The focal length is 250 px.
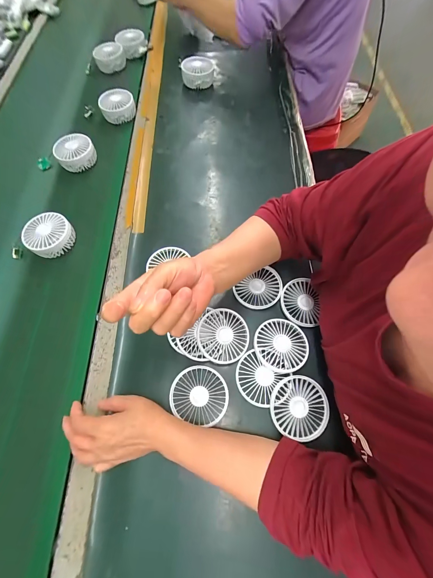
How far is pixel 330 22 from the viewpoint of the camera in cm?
63.9

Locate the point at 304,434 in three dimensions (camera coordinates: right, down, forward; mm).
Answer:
(130, 216, 368)

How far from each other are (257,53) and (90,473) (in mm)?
1070

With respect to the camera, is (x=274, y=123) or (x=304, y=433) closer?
(x=304, y=433)

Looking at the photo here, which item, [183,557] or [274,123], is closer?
[183,557]

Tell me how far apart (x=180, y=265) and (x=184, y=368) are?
0.647 ft

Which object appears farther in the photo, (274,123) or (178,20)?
(178,20)

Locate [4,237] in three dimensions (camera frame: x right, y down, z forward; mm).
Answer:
(-516, -126, 603)

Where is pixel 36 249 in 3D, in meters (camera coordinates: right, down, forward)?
(-0.341, -0.074, 0.470)

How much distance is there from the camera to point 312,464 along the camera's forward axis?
30.6 centimetres

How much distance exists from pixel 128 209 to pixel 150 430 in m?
0.433

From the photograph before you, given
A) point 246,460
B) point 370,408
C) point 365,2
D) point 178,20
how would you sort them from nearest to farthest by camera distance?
point 370,408
point 246,460
point 365,2
point 178,20

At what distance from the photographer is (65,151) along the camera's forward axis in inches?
22.65

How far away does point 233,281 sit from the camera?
13.52 inches

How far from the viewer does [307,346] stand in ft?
1.326

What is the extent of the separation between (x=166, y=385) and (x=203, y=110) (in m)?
0.688

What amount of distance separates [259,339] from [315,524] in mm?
225

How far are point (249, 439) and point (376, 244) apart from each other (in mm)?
297

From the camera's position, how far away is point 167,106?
68.1 centimetres

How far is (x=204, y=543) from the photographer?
0.405 m

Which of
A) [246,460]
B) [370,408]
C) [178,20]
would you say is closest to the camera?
[370,408]

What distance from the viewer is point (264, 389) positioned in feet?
1.260

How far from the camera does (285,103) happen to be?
66.0cm
